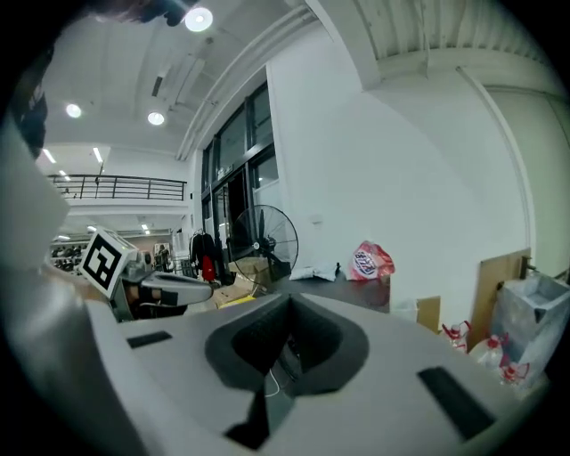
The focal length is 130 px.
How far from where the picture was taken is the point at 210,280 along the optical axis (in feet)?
9.126

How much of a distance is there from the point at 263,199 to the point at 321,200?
4.146 feet

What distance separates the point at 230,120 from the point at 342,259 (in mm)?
4391

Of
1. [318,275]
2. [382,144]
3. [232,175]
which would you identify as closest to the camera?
[318,275]

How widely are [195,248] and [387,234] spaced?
3536 mm

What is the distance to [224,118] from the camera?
2.990 metres

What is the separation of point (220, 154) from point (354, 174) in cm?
389.5

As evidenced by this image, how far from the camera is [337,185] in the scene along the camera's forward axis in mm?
1141

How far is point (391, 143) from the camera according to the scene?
827 mm

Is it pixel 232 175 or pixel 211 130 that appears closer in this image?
pixel 232 175

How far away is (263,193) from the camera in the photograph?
2235 millimetres

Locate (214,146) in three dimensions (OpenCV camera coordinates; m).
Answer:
(-2.246, -2.442, 3.402)

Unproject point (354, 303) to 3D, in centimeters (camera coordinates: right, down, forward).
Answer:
(23.0, 26.4, 40.1)

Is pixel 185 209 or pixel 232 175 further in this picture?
pixel 185 209

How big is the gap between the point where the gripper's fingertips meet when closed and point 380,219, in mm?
1111

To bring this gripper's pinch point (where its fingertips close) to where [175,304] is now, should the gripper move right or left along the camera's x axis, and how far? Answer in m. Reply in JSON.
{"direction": "left", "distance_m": 0.147}

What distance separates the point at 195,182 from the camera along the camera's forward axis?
11.984ft

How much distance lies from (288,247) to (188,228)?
436.0 cm

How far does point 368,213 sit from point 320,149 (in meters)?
0.785

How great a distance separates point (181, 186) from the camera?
3.969 metres

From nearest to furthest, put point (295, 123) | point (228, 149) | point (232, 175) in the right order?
point (295, 123)
point (232, 175)
point (228, 149)

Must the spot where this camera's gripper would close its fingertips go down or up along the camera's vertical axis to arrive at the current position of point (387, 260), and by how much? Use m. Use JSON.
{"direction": "down", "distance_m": 0.100}

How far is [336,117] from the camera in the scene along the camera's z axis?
1.085 meters

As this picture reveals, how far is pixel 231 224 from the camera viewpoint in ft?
8.967

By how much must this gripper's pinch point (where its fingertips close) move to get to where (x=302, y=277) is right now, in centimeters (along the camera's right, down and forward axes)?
(8.8, 23.8, 63.8)

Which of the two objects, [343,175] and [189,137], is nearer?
[343,175]

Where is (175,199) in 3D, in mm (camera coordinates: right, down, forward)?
(-3906, -943, 3814)
